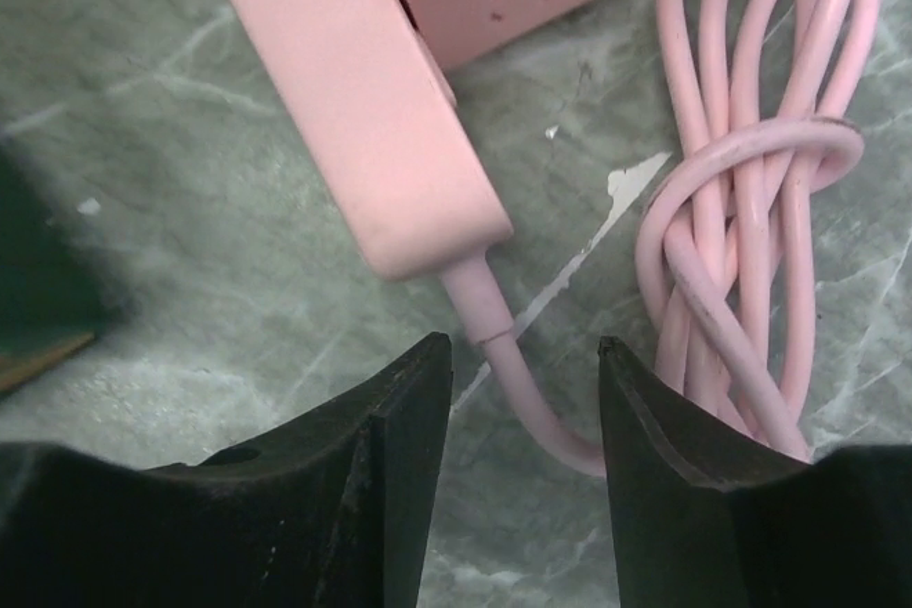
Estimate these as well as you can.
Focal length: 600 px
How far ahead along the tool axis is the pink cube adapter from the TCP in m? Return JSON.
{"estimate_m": 0.019}
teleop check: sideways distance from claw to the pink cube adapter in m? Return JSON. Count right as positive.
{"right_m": -0.030}
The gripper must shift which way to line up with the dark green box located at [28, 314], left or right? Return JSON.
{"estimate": "left"}
